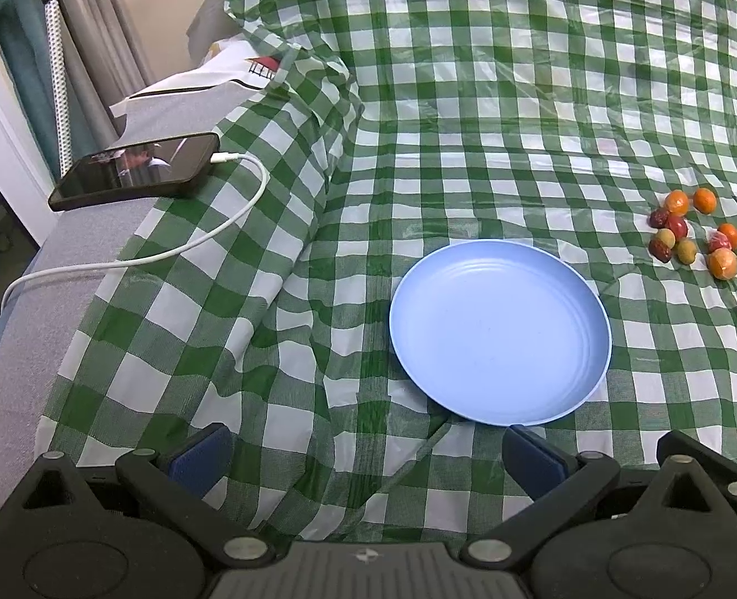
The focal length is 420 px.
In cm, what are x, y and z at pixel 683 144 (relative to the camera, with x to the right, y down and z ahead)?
(50.6, -26.1, 49.4)

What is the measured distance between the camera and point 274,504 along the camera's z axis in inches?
9.28

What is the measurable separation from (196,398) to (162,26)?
92.8 cm

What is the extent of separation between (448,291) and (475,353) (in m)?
0.071

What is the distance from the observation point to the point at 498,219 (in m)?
0.451

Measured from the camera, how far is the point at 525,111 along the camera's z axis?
54.1 centimetres

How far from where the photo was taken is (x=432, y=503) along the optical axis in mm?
270

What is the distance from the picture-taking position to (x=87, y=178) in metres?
0.296

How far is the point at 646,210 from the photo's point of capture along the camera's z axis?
436mm

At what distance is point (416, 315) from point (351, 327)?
0.059m

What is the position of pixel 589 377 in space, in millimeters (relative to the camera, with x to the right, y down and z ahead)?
(182, 62, 303)

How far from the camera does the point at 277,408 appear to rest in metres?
0.263

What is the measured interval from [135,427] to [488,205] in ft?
1.388

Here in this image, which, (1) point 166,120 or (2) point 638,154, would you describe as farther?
(2) point 638,154

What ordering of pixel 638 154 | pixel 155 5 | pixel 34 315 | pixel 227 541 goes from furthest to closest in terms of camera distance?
pixel 155 5 > pixel 638 154 > pixel 34 315 > pixel 227 541

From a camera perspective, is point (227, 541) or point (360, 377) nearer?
point (227, 541)

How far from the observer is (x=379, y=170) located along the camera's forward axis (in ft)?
1.735
